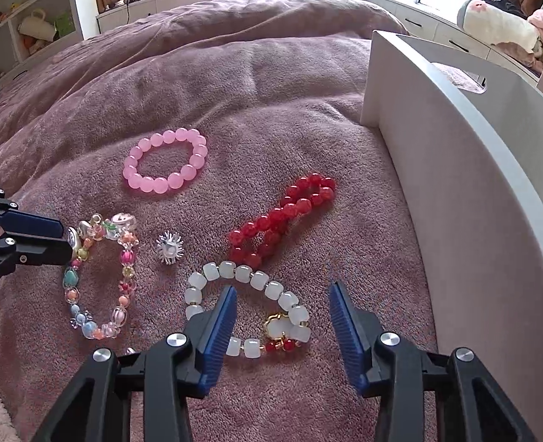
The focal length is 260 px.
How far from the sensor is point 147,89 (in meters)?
0.239

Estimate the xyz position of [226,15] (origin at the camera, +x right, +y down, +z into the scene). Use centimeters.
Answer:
(-8.2, -34.9, 33.7)

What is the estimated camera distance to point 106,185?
181 millimetres

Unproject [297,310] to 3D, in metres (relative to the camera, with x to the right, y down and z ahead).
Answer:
(0.013, 0.047, 0.130)

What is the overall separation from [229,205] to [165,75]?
0.666ft

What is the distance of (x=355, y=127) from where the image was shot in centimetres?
22.0

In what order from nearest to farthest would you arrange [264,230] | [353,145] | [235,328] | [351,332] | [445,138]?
[351,332]
[445,138]
[235,328]
[264,230]
[353,145]

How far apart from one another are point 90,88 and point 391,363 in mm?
412

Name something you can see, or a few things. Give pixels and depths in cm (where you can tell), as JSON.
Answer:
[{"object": "red bead bracelet", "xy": [284, 217]}, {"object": "white open bin", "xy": [475, 196], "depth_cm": 8.2}, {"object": "white bead bracelet", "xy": [251, 275]}, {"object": "small silver spiky charm", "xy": [169, 247], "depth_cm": 15.3}]

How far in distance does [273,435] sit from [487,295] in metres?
0.113

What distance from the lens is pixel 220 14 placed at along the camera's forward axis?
0.338 metres

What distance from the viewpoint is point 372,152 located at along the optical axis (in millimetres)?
200

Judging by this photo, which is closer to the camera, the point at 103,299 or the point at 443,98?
the point at 443,98

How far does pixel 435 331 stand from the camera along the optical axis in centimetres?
11.9

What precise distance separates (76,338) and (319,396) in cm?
15.0

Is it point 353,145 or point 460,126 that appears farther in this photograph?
point 353,145

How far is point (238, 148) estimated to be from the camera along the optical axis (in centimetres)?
20.0

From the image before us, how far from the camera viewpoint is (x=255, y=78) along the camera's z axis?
26.0 cm
